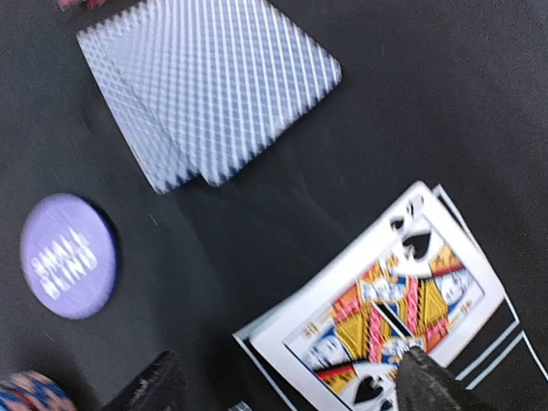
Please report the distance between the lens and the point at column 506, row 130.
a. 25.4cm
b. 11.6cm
b. 11.6cm
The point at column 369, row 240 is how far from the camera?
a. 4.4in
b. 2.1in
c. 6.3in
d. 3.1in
a. 4.4in
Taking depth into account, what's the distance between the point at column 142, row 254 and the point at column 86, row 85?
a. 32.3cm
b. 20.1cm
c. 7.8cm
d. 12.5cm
c. 7.8cm
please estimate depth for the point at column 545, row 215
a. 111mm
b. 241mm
a. 111mm
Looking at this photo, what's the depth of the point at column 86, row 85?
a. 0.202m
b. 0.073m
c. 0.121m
c. 0.121m
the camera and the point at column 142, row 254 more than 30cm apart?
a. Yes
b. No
b. No
